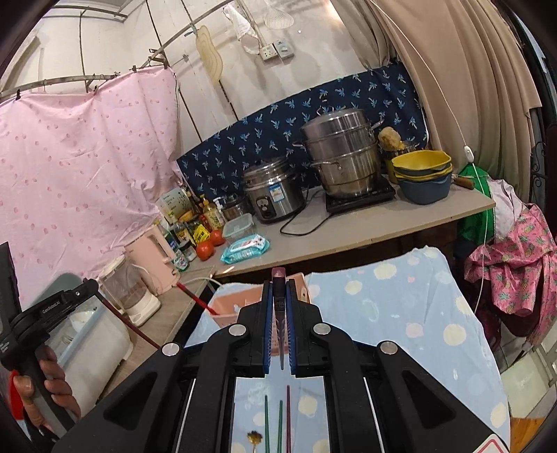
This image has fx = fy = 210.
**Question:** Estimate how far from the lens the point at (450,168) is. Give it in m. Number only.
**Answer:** 0.536

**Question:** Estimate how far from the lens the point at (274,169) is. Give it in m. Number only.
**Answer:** 0.899

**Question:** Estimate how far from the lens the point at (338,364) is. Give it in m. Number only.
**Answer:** 0.055

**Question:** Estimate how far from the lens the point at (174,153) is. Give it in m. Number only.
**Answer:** 1.199

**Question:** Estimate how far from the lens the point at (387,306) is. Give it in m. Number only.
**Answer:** 0.402

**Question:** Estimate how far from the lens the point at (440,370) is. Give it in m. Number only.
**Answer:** 0.227

